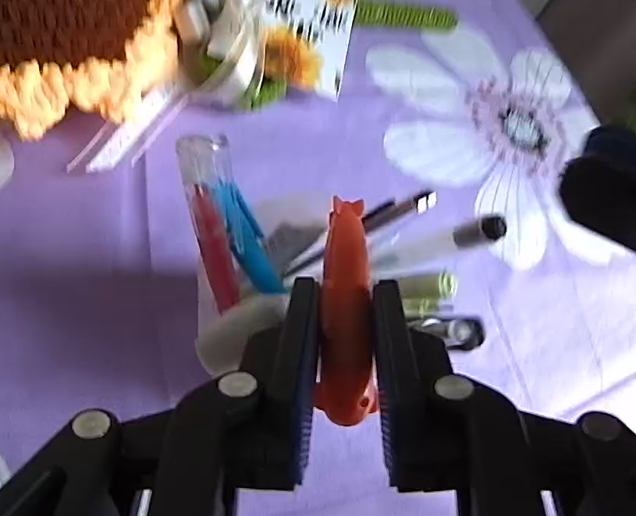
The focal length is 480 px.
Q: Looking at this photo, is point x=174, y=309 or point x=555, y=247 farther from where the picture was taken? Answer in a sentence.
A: Of point x=174, y=309 and point x=555, y=247, the camera is farther from point x=555, y=247.
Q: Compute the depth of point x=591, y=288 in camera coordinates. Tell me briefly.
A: Point x=591, y=288 sits 31.5 centimetres from the camera.
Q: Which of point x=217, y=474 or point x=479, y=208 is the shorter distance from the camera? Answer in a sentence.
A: Measured from the camera, the closer of point x=217, y=474 and point x=479, y=208 is point x=217, y=474.
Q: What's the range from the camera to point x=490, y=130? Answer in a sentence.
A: Relative to the camera, point x=490, y=130 sits at a depth of 35.1 centimetres.
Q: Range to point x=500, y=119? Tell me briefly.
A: The scene depth at point x=500, y=119 is 35.9 centimetres.
